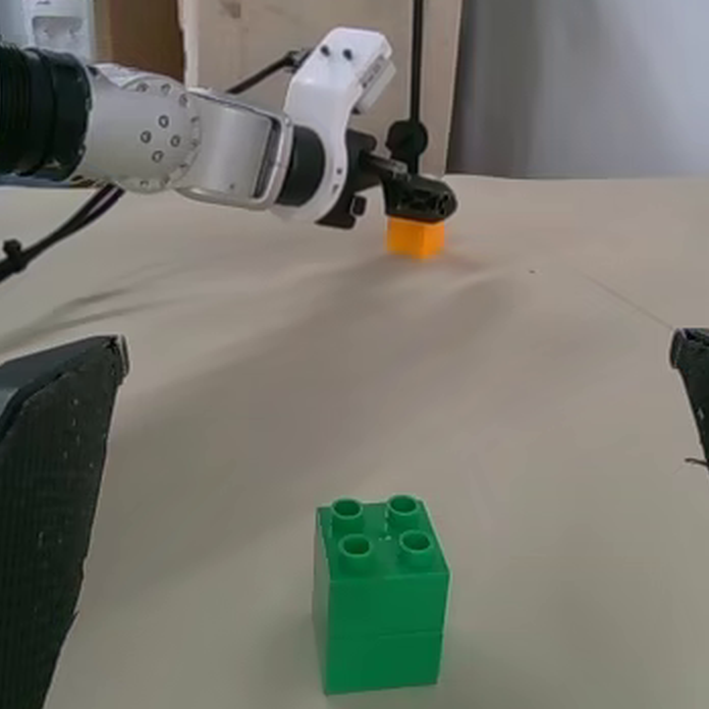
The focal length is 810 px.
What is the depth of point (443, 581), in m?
0.208
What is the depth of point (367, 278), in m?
0.528
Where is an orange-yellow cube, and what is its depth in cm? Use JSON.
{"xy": [412, 239], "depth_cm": 56.1}
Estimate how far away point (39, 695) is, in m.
0.074
